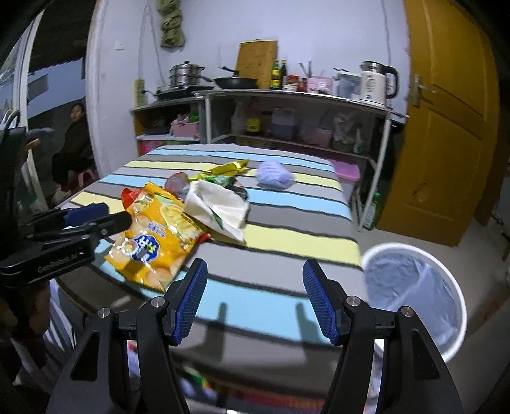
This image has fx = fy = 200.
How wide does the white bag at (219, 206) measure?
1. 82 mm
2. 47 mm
1. 82 mm
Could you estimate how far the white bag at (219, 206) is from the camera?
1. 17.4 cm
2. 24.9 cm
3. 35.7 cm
2. 24.9 cm
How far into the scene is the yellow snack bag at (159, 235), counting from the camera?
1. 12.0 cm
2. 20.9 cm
2. 20.9 cm
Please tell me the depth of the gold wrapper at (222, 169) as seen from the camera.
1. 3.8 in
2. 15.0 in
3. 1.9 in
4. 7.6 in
2. 15.0 in
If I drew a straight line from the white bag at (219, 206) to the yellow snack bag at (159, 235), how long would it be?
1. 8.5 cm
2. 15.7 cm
1. 8.5 cm
